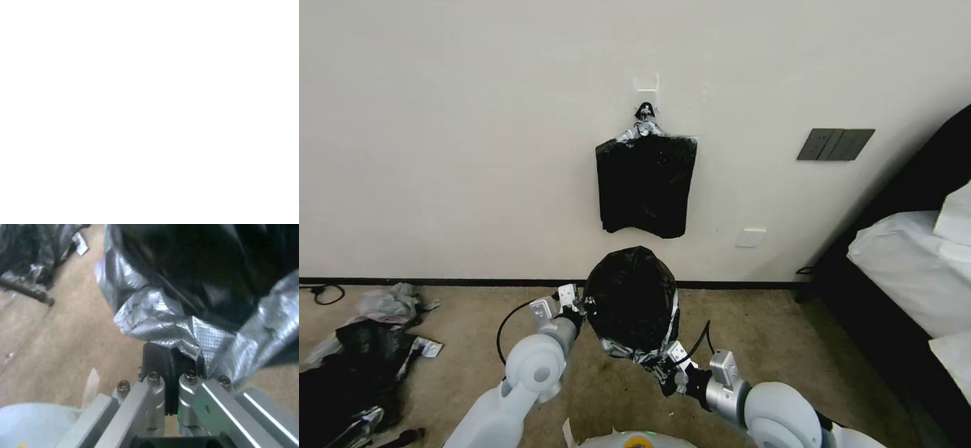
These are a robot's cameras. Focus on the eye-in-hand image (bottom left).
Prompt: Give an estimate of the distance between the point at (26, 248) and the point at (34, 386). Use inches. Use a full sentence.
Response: The vector from the point at (26, 248) to the point at (34, 386) has a length of 25.4 in.

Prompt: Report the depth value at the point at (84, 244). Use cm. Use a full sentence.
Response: From the lens, the point at (84, 244) is about 85.4 cm away.

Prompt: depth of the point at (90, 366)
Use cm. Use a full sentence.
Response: The point at (90, 366) sits 56.2 cm from the camera.

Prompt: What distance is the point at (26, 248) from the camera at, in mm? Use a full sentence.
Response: The estimated depth of the point at (26, 248) from the camera is 849 mm.

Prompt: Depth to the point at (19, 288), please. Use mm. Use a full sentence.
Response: From where the picture was taken, the point at (19, 288) is about 636 mm away.

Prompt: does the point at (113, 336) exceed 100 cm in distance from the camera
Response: no

